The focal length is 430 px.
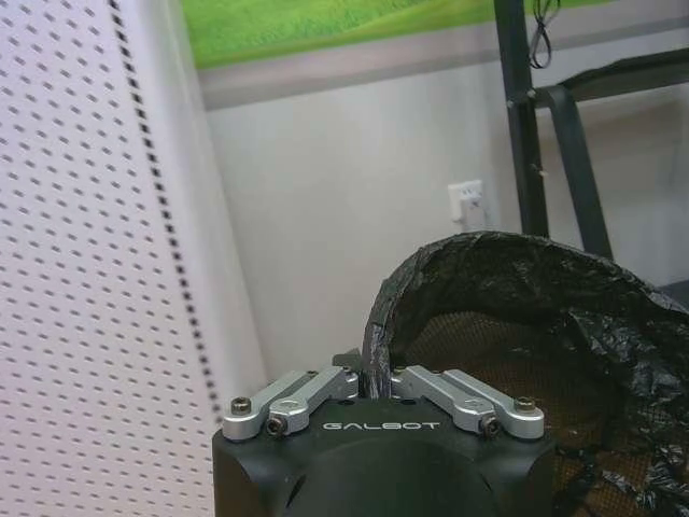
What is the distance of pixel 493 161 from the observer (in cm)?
97.9

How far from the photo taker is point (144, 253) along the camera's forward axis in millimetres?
408

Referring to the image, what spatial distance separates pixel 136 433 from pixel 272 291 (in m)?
0.545

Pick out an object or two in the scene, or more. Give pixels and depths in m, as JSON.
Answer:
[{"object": "bin", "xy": [517, 312], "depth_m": 0.297}]

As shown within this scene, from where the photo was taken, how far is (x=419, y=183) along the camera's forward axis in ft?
3.169

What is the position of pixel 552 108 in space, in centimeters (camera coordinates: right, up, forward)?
(35.8, 27.2, 72.7)

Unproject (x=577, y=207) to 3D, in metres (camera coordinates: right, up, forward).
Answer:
(0.394, 0.099, 0.716)

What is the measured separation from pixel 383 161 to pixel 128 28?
0.630 metres

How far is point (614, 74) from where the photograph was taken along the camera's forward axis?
2.251 ft

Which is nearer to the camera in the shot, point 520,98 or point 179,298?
point 179,298

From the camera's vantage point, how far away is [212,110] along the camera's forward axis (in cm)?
88.1

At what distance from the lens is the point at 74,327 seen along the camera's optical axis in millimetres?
407

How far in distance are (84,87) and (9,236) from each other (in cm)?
15.4

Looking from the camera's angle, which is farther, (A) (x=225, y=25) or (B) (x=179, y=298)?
(A) (x=225, y=25)

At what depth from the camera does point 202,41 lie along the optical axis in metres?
0.864

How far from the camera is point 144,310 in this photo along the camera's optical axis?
41.5cm

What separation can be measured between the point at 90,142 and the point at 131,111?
0.047m
